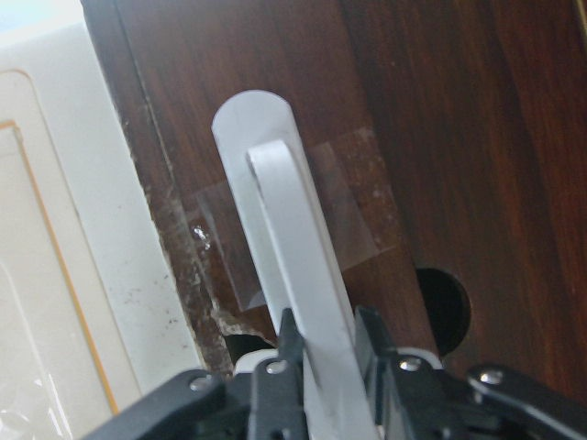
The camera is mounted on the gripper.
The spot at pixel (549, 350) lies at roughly 18 cm from the camera.
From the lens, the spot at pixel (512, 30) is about 18 cm away.
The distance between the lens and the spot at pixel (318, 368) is 14 cm.
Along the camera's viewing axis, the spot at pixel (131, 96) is 16 cm out.
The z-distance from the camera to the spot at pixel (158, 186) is 17 cm.
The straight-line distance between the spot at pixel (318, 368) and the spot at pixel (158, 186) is 9 cm.
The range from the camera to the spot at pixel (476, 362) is 18 cm.
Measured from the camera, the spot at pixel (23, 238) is 17 cm away.
